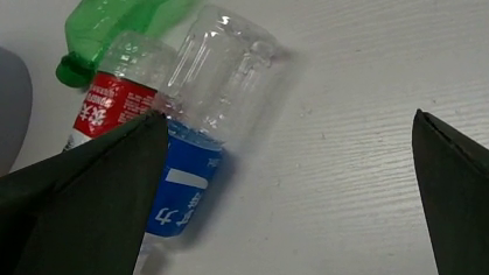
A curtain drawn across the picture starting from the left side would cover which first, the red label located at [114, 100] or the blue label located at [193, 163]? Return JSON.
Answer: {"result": "the red label"}
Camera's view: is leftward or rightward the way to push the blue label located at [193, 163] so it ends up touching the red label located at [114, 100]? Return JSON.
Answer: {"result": "leftward"}
